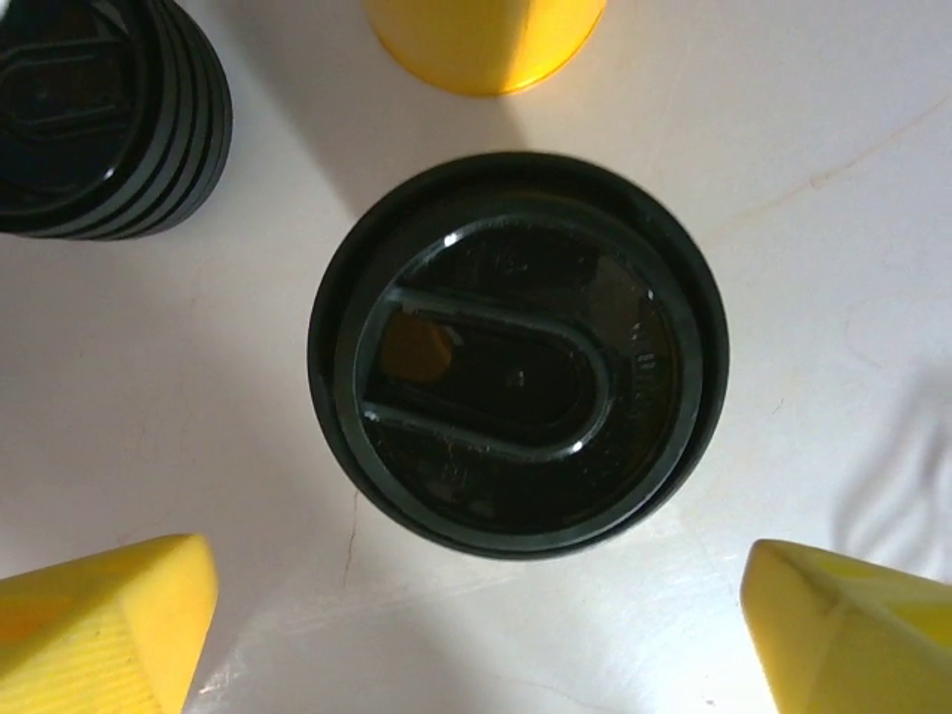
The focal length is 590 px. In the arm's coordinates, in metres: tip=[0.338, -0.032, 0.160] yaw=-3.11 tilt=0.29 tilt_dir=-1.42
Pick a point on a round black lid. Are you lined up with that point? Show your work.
Round black lid: pixel (519, 393)
Going straight down, the gripper lands at: (485, 502)
Offset right in the picture: about 0.007 m
Offset up in the picture: about 0.022 m
Picture right, in the arm's axes = (cos(yaw), sin(yaw)) = (cos(-3.11), sin(-3.11)) = (-1.000, -0.032)
Picture up, in the arm's axes = (-sin(yaw), cos(yaw)) = (0.032, -1.000)
Move = offset right * picture right + offset up * picture up = 0.007 * (-1.000, -0.032) + 0.022 * (0.032, -1.000) = (-0.006, -0.022) m
New position = tip + move = (0.338, -0.032) + (-0.006, -0.022) = (0.332, -0.054) m
Distance to move = sqrt((-0.006)^2 + (-0.022)^2) = 0.023 m
Lined up (within 0.02 m)? 0.023 >= 0.02, so no
